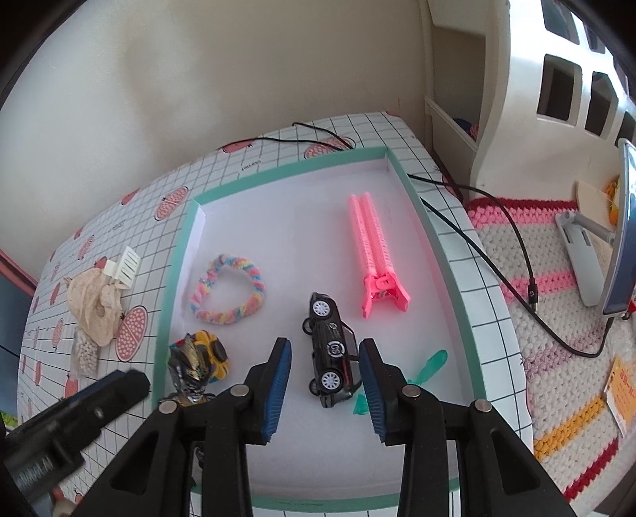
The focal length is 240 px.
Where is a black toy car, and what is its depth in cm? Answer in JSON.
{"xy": [332, 358], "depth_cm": 13.4}
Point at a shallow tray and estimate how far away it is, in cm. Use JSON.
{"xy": [174, 274], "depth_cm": 20.3}
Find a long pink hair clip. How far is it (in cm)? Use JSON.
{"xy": [373, 254], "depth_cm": 17.1}
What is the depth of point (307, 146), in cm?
31.0
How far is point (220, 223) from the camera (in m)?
0.25
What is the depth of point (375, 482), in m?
0.12
